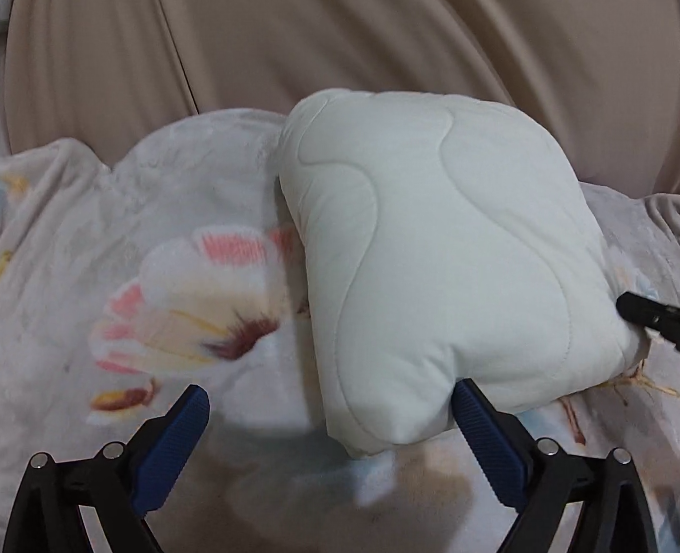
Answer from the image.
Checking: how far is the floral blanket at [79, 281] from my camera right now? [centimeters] 22.3
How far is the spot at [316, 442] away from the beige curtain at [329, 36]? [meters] 0.437
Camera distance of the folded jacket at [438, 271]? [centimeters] 11.0
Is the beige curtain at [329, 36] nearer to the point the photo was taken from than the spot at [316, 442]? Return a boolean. False
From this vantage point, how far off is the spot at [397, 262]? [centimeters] 11.4
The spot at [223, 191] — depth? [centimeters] 30.8
